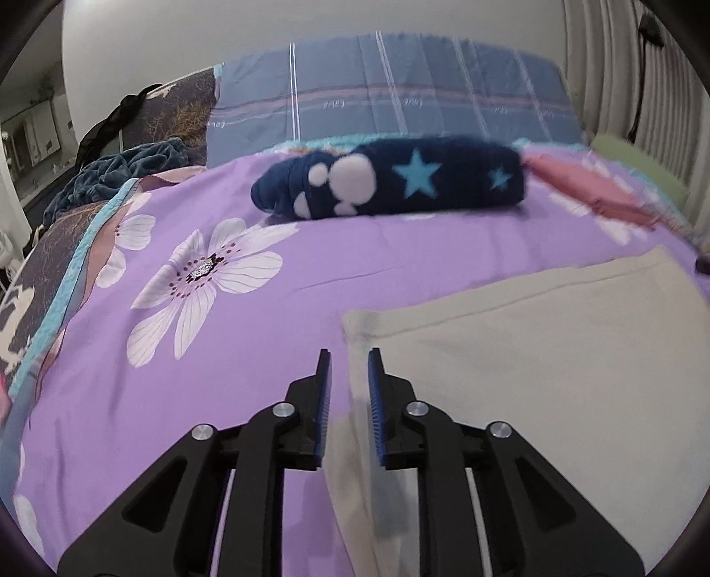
Operator: For this image, is the camera closer to pixel (x=513, y=148) or not, when compared with the purple quilt at (x=222, y=333)?
Robot: no
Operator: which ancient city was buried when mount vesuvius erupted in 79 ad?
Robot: pompeii was buried by the eruption, along with nearby herculaneum.
Operator: Is the navy roll at (x=391, y=180) located more distant from the camera compared to the beige cloth at (x=533, y=355)?
Robot: yes
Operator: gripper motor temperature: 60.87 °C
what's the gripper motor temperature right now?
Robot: the gripper motor is at 60.87 °C.
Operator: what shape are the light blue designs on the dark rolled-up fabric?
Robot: five-pointed stars
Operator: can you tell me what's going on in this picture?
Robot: a black two-fingered gripper is held over a bed with a purple floral cover, a beige cloth spread on top and a rolled-up navy blanket further back.
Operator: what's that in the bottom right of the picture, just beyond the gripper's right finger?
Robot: it's a beige cloth laid out flat on the bed.
